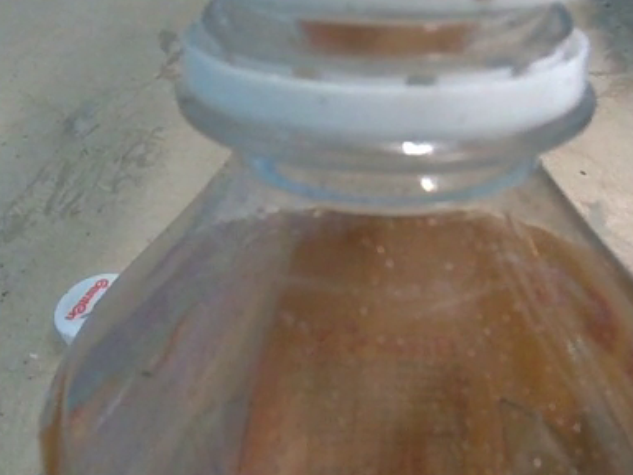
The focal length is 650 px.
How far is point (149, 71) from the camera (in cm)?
40.5
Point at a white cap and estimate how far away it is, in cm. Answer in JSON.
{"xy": [68, 307], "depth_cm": 24.7}
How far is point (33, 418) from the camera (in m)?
0.227
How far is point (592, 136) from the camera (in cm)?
31.4
